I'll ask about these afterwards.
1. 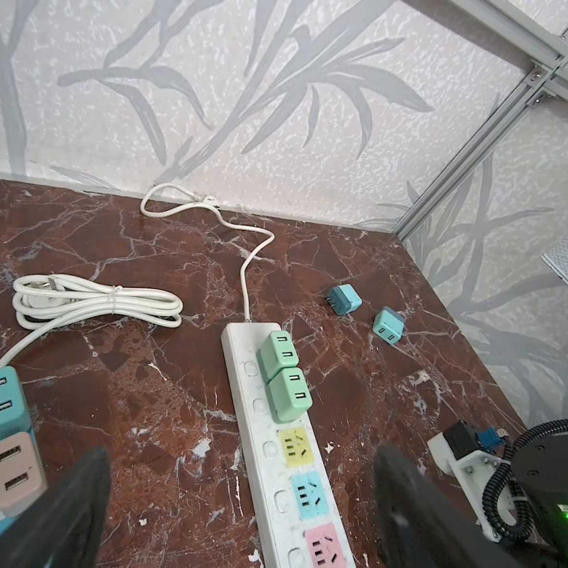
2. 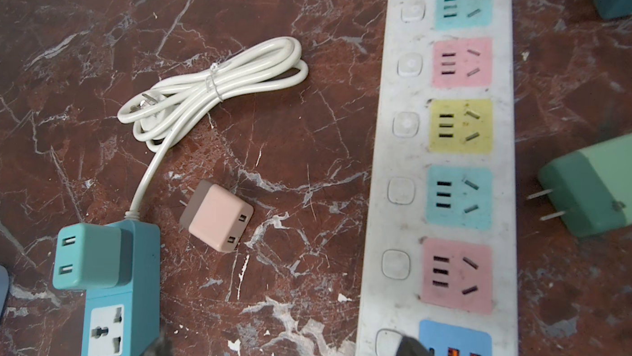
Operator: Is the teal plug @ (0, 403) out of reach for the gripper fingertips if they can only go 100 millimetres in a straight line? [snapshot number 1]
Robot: Yes.
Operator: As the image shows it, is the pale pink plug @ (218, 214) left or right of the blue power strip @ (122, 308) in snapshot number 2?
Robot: Right.
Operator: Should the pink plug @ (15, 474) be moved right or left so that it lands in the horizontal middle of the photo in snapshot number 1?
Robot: Right.
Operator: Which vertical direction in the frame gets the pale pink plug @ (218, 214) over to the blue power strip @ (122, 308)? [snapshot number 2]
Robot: Down.
